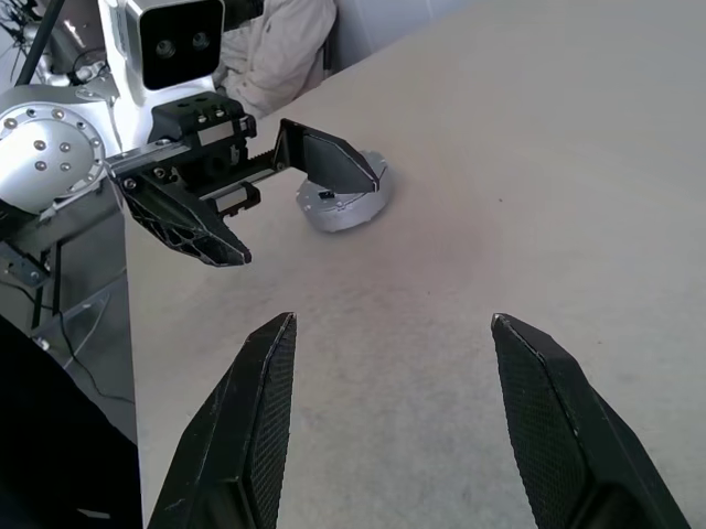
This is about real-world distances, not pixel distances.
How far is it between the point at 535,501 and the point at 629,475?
0.023 metres

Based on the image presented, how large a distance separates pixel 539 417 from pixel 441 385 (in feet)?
0.584

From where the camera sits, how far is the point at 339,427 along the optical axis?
9.90 inches

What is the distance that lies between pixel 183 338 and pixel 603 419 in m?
0.356

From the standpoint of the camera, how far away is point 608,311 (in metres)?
0.248

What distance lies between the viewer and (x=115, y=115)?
25.1cm

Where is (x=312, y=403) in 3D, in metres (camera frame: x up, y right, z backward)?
(-0.087, -0.021, -0.272)

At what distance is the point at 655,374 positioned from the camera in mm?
211

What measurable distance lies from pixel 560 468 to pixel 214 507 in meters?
0.054

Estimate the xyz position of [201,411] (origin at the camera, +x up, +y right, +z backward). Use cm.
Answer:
(-2.5, -2.4, -7.3)

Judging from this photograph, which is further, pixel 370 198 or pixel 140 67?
pixel 370 198

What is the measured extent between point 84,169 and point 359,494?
246 millimetres

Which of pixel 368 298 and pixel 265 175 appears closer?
pixel 265 175

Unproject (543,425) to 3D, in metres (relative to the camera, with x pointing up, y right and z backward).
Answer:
(-0.029, 0.035, -0.077)

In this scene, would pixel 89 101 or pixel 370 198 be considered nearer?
pixel 89 101

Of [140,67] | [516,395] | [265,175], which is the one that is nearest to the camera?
[516,395]

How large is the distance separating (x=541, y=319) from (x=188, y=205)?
0.680 ft

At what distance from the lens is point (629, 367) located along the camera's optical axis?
0.219 m

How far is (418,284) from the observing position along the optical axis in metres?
0.322

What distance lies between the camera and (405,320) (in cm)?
29.9

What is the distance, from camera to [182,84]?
23.0cm

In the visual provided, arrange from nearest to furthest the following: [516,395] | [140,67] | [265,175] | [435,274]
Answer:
[516,395], [140,67], [265,175], [435,274]

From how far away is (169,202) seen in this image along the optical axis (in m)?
0.189
